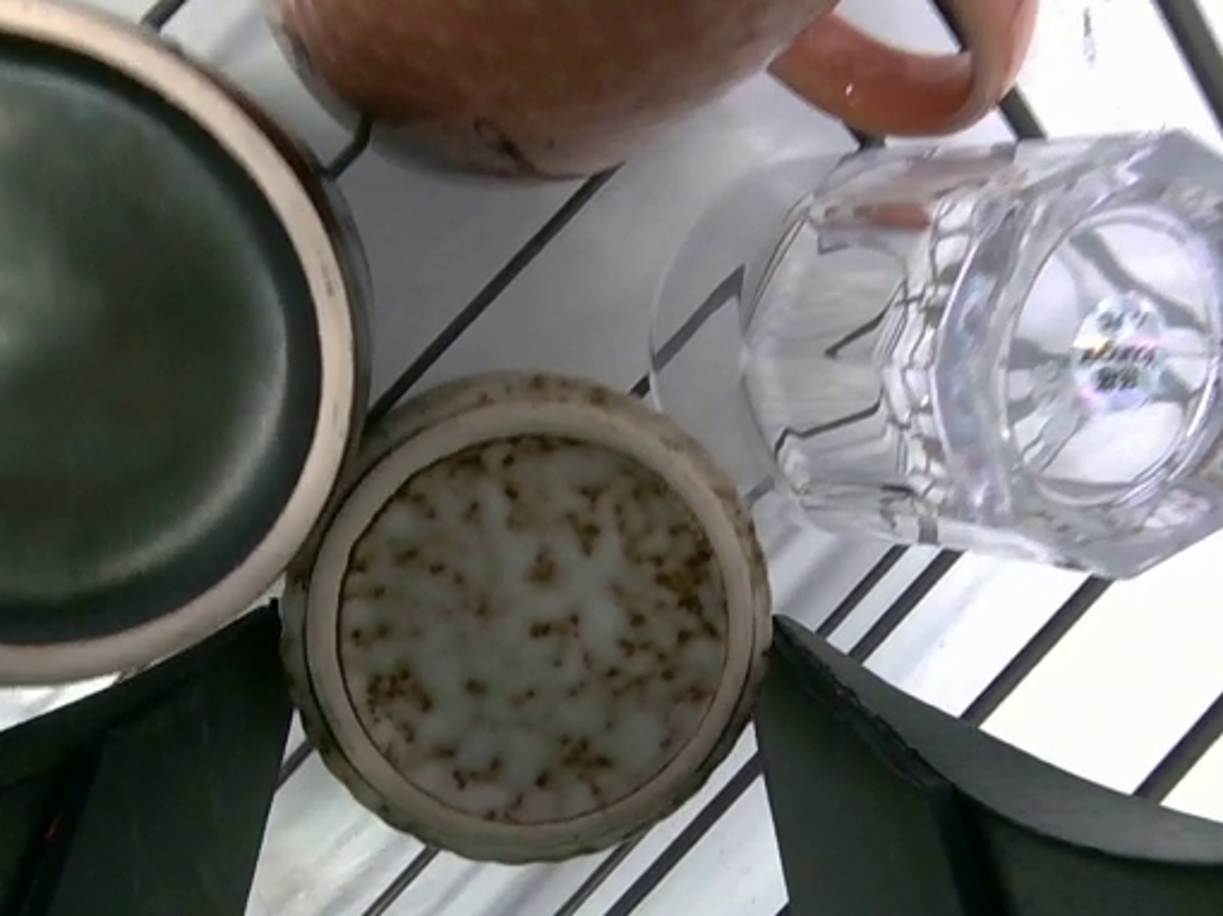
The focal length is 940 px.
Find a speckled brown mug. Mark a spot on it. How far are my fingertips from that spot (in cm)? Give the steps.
Where the fingertips would meet: at (522, 631), depth ≈ 14.9 cm
Speckled brown mug: at (502, 56), depth ≈ 9.3 cm
Forward = object depth - fingertip depth = 9.3 - 14.9 = -5.6 cm
Right of the fingertips ≈ 0.0 cm
Down from the fingertips ≈ -6.4 cm
Straight-line distance = √(forward² + right² + down²) = √((-5.6)² + 0.0² + (-6.4)²) = 8.5 cm
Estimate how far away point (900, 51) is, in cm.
12.7
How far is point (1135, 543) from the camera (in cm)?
10.7
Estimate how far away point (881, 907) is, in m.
0.090
